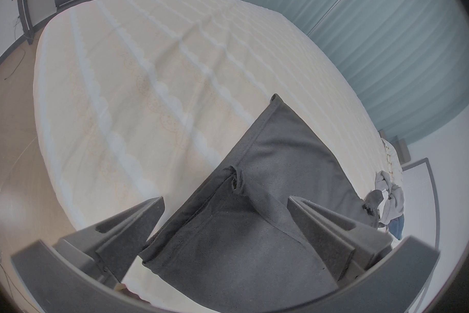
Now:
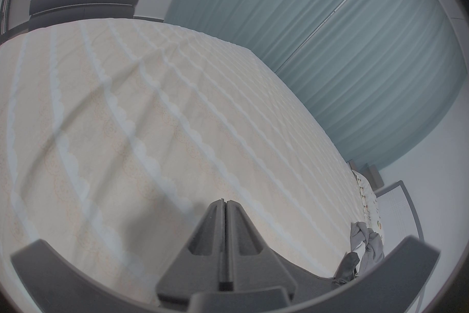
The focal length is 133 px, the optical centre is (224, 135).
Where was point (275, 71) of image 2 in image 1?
[307, 35]
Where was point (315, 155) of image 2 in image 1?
[344, 102]
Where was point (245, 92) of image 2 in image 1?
[284, 43]
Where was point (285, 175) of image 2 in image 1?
[318, 98]
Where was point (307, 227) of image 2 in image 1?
[338, 139]
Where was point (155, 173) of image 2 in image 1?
[242, 68]
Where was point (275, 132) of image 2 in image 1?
[309, 72]
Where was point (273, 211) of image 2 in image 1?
[312, 113]
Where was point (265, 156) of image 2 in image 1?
[303, 82]
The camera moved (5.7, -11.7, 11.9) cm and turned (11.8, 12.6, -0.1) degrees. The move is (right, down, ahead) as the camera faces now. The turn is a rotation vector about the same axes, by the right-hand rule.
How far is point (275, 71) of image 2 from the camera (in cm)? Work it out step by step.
Same point in image 1: (307, 35)
Lens distortion: too large to triangulate
Estimated depth ~ 120.3 cm
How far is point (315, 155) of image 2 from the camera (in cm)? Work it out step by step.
Same point in image 1: (344, 102)
Lens distortion: too large to triangulate
Estimated depth ~ 45.5 cm
